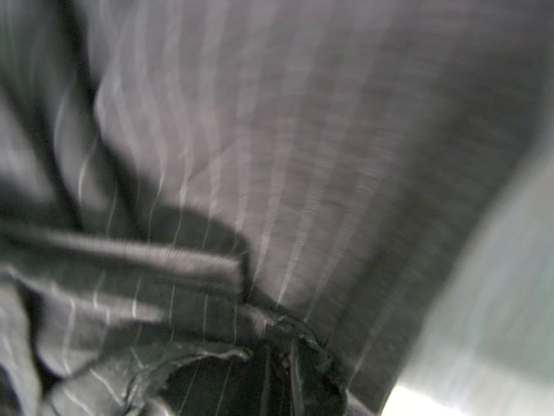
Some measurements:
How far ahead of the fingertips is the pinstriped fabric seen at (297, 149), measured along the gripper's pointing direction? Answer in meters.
0.017 meters
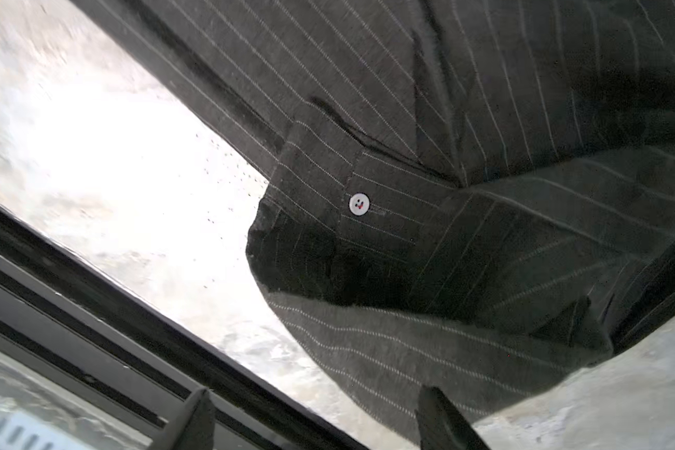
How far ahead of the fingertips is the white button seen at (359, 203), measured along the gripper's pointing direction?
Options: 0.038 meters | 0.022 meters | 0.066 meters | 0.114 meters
0.114 meters
